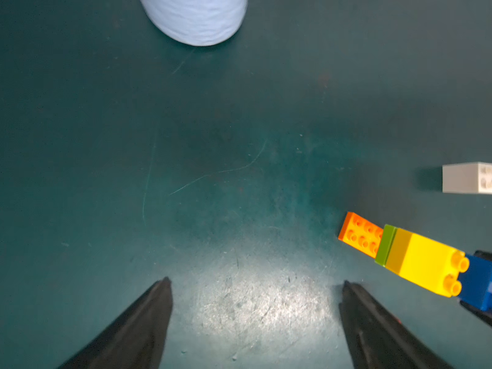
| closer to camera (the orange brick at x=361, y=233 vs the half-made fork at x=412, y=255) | half-made fork |
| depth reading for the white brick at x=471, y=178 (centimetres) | 22.5 |
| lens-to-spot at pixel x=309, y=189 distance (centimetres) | 22.2 |
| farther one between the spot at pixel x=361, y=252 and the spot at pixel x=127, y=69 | spot at pixel x=361, y=252 |
